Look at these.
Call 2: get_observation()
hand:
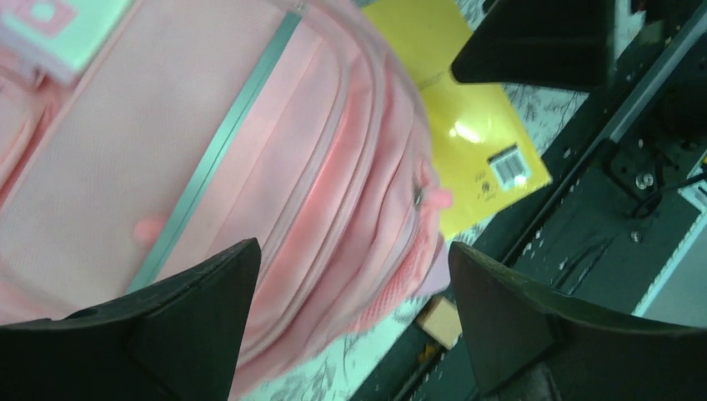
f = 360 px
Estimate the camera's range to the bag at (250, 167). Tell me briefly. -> 0.206 m.
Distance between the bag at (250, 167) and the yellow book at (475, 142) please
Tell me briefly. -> approx 0.203 m
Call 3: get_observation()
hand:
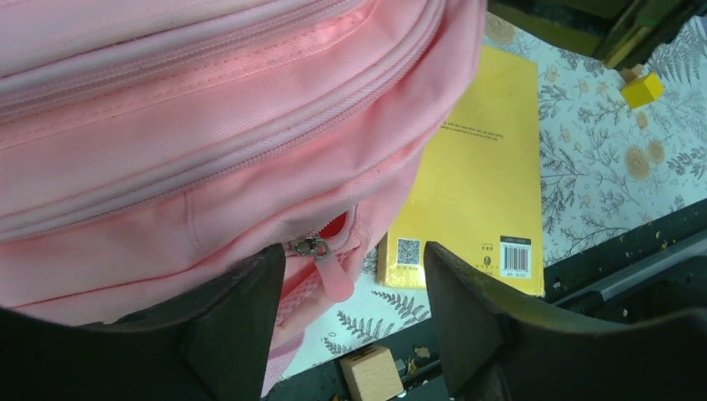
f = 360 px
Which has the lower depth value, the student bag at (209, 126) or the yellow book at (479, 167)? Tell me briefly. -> The student bag, it seems.
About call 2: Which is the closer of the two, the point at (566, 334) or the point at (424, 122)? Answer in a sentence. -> The point at (566, 334) sits closer.
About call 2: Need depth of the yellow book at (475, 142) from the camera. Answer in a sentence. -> The yellow book at (475, 142) sits about 0.317 m away.
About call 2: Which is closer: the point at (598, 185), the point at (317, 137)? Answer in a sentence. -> The nearer one is the point at (317, 137).
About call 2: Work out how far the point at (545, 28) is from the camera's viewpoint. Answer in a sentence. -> Its depth is about 0.157 m.
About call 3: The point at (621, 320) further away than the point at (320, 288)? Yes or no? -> yes
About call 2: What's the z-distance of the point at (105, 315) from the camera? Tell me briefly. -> Approximately 0.072 m.
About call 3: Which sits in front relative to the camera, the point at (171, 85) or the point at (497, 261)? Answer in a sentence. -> The point at (171, 85) is in front.
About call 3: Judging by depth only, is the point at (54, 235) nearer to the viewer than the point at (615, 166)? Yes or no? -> yes
